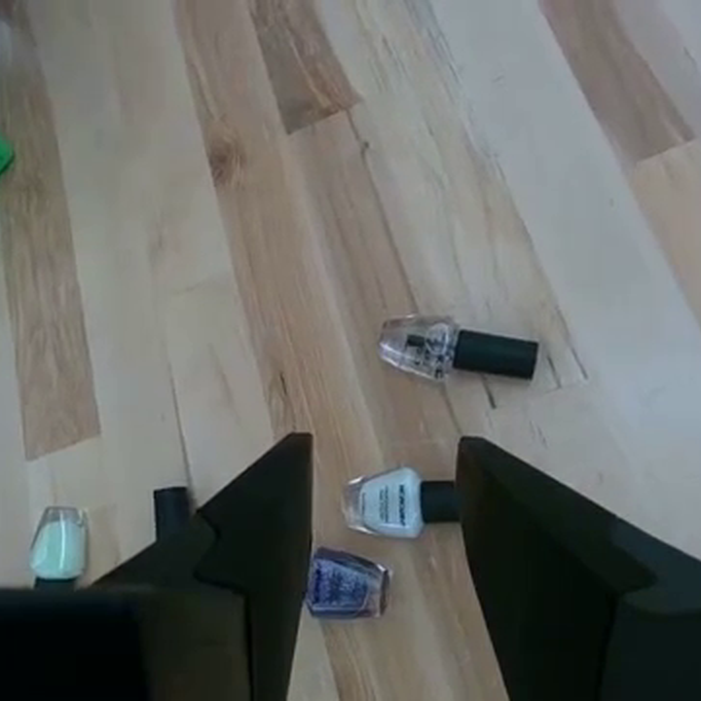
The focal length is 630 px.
(1) Does a move to the right take the gripper away from the white bottle @ [392, 501]? Answer yes or no.
Solution: no
(2) Looking at the photo, should the gripper move up or down to increase its distance from the white bottle @ [392, 501]?
Solution: up
(3) Judging by the camera view, is the purple bottle @ [345, 581] within 10 centimeters of the gripper's fingertips, straight-line? Answer yes or no.
Solution: no
(4) Does a forward translation of 30 centimeters carry the gripper's fingertips past the point level with the white bottle @ [392, 501]? Answer yes or no.
Solution: yes
